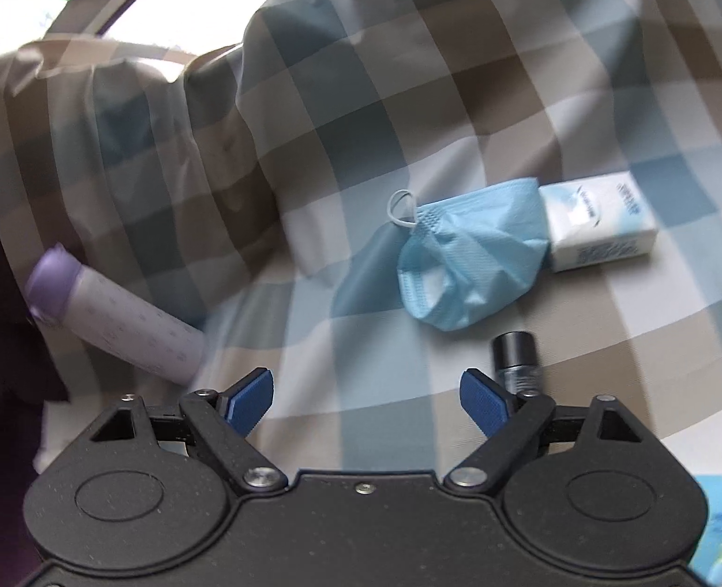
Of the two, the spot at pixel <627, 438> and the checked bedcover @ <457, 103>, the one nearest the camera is the spot at pixel <627, 438>.
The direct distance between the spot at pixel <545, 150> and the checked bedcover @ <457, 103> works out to 84 mm.
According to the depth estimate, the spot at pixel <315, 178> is 294 mm from the camera.
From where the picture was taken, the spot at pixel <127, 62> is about 234 mm away.
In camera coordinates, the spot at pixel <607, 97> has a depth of 180 mm.
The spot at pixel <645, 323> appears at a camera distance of 152 mm.
